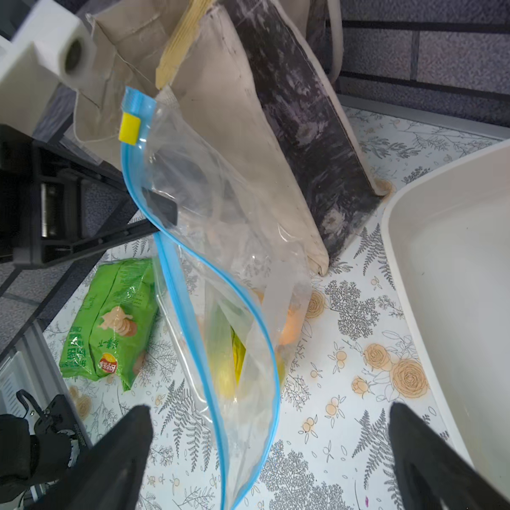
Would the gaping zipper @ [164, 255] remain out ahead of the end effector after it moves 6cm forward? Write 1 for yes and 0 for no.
1
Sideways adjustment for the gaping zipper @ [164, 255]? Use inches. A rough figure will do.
Left 3in.
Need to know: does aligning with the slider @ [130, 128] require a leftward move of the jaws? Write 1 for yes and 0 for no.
1
